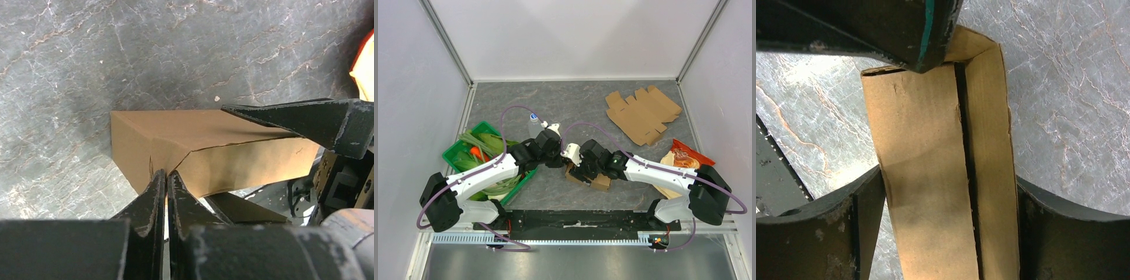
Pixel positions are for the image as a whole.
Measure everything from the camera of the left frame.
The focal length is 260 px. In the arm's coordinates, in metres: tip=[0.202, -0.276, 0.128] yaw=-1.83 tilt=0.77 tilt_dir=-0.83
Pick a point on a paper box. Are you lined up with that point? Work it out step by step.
Paper box: at (218, 150)
Going straight down, the gripper lands at: (143, 161)
Error right in the image ≈ 0.033 m
Error up in the image ≈ 0.012 m
Image right, in the arm's axes = (cos(yaw), sin(yaw)) = (cos(-1.83), sin(-1.83)) = (-0.256, -0.967)
Image up, in the arm's axes = (-sin(yaw), cos(yaw)) = (0.967, -0.256)
Move = error right * image right + error up * image up = 0.033 * (-0.256, -0.967) + 0.012 * (0.967, -0.256) = (0.003, -0.035) m
Target = tip + move = (0.202, -0.276) + (0.003, -0.035) = (0.205, -0.311) m
Distance to move = sqrt(0.003^2 + (-0.035)^2) = 0.035 m
Lined up (within 0.02 m)? 0.035 >= 0.02, so no
